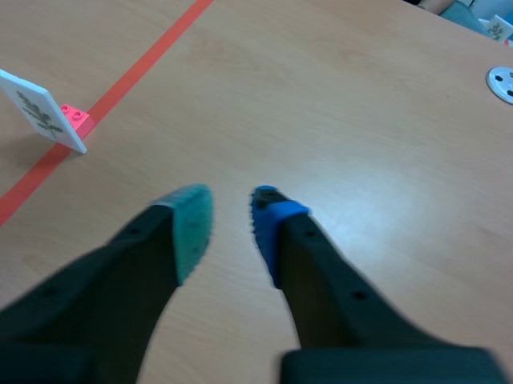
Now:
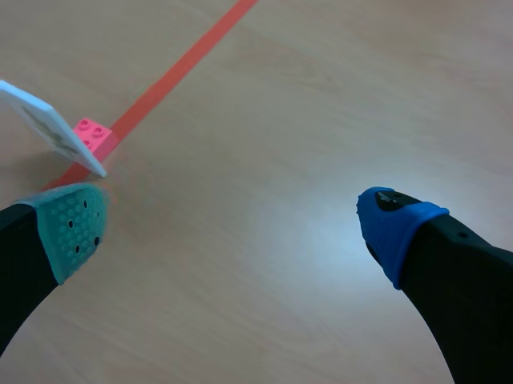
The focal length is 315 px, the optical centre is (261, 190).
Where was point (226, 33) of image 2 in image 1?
[183, 32]
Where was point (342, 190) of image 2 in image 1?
[282, 157]
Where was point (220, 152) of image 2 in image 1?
[182, 131]
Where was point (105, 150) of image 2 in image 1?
[84, 130]
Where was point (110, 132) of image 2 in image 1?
[87, 115]
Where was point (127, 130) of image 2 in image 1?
[101, 114]
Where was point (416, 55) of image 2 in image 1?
[341, 51]
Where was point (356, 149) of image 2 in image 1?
[293, 125]
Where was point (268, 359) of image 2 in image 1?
[228, 284]
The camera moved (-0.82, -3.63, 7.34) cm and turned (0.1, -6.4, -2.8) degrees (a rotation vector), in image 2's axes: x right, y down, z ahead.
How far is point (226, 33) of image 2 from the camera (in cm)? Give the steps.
In image 1: (183, 32)
Lens distortion: small
Corrected for the turn = (183, 32) rotated by (-0.1, 6.4, 2.8) degrees = (227, 33)
Shift in x = 227 - 226 = 1 px, too small to triangulate
Depth ≈ 37.6 cm
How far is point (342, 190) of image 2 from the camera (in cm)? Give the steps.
In image 1: (282, 157)
Lens distortion: small
Corrected for the turn = (282, 157) rotated by (-0.1, 6.4, 2.8) degrees = (319, 159)
Shift in y = 159 - 190 = -31 px
Pixels from centre = 159 - 190 = -31 px
Depth = (focal length · move down - pixels from centre · move ahead) / shift = (315 · (-3.63) - (-31) · 7.34) / (-31) = (-1143.45 - (-227.54)) / (-31) = -915.91 / (-31) = 29.5 cm
